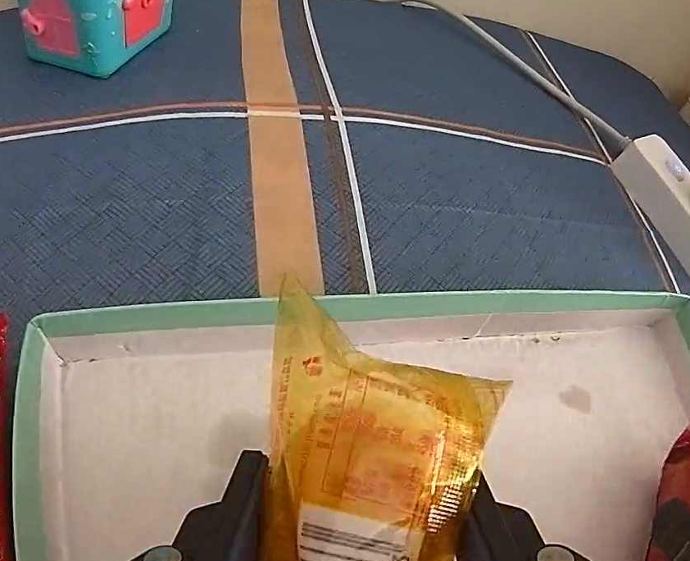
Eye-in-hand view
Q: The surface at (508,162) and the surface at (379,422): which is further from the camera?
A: surface at (508,162)
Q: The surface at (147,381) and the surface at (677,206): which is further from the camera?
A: surface at (677,206)
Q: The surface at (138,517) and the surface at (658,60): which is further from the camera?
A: surface at (658,60)
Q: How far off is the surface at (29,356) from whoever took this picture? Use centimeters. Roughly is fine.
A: 13
